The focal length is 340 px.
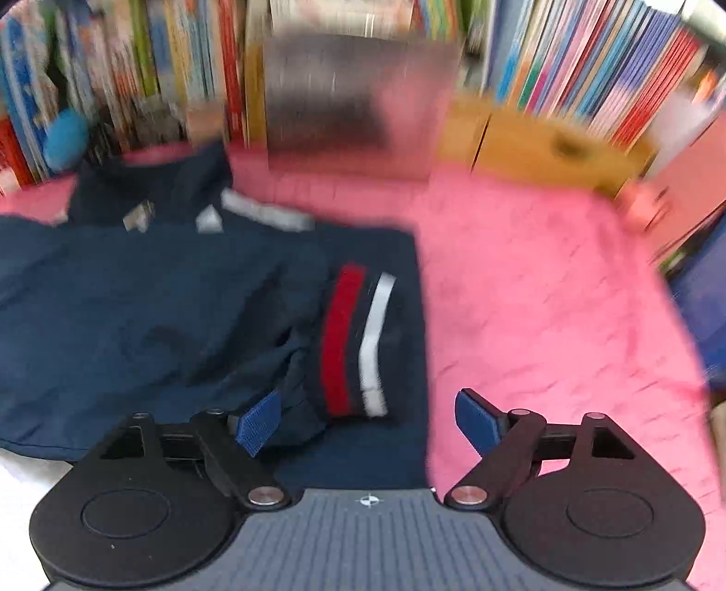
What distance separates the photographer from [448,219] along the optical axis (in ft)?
1.099

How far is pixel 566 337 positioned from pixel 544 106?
0.822 feet

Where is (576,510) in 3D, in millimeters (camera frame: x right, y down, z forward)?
(38, 37, 43)

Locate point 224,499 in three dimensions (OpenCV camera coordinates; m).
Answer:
(-0.026, 0.037, 0.051)

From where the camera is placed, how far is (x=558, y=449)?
0.245 feet

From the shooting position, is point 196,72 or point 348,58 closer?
point 348,58

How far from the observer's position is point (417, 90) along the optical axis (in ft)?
0.829

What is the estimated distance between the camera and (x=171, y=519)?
4.3 cm

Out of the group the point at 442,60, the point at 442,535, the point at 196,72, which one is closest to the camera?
the point at 442,535

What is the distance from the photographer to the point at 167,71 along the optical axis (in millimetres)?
289

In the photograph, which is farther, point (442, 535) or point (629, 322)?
point (629, 322)

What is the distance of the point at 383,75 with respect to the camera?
244mm

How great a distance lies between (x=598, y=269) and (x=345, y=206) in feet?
0.905

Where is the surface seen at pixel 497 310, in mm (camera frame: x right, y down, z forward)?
(113, 12, 276)

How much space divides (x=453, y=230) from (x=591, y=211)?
0.197 m

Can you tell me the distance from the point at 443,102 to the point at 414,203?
0.362 ft

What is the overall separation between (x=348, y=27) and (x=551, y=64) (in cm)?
21.4

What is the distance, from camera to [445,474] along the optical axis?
7.52 inches

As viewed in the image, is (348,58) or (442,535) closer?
(442,535)

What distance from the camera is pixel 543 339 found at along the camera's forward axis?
26.2 centimetres

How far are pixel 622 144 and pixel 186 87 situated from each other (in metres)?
0.527

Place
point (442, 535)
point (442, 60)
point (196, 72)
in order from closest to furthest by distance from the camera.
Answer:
point (442, 535) → point (442, 60) → point (196, 72)

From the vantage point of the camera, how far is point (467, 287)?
288mm
